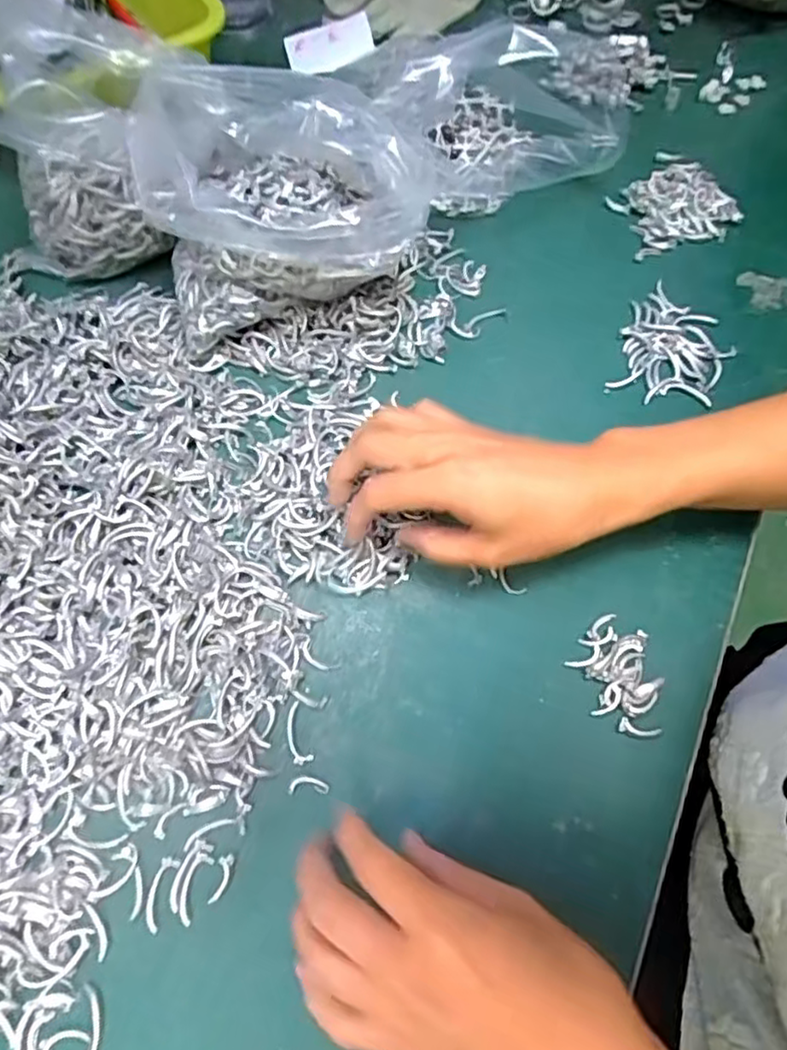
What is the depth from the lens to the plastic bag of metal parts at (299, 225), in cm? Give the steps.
Edges: (136, 194), (433, 194)
Real size parallel to the image plane ≈ 18.7 cm
Size in pixels = 433 - 136 = 297 px
Focal length ≈ 680 px
Distance = focal length × real size / size in pixels = 680 × 18.7 / 297 = 42.8 cm
